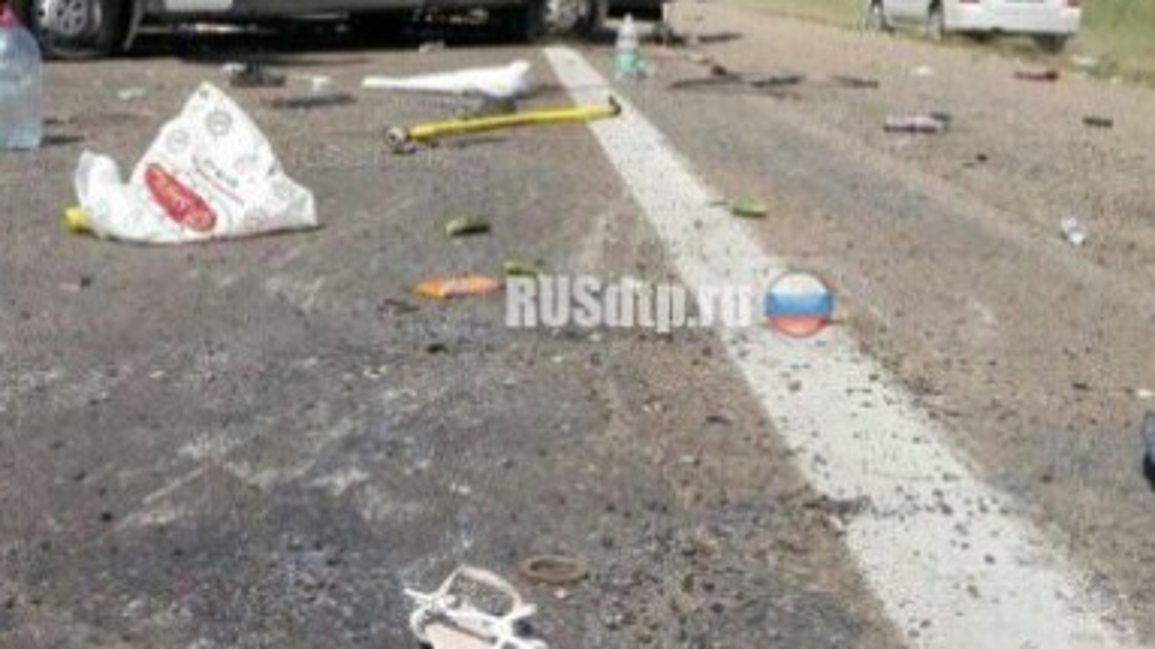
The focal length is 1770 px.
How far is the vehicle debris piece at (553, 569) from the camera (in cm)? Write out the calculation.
Edge pixels: (519, 566), (589, 573)
True size ~ 11.1 cm
Size in pixels = sqrt((589 - 519)**2 + (573 - 566)**2) = 70 px
Distance = focal length * true size / size in pixels = 1770 * 11.1 / 70 = 280.7 cm
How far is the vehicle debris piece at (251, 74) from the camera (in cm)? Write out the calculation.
Edge pixels: (223, 74), (286, 74)
True size ~ 36.9 cm
Size in pixels = 286 - 223 = 63 px
Distance = focal length * true size / size in pixels = 1770 * 36.9 / 63 = 1036.7 cm
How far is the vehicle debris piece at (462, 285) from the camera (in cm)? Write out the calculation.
Edge pixels: (414, 292), (501, 283)
True size ~ 23.5 cm
Size in pixels = sqrt((501 - 414)**2 + (292 - 283)**2) = 87 px
Distance = focal length * true size / size in pixels = 1770 * 23.5 / 87 = 478.1 cm
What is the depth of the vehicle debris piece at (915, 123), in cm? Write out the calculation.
Edge pixels: (882, 123), (949, 123)
True size ~ 33.4 cm
Size in pixels = 949 - 882 = 67 px
Distance = focal length * true size / size in pixels = 1770 * 33.4 / 67 = 882.4 cm
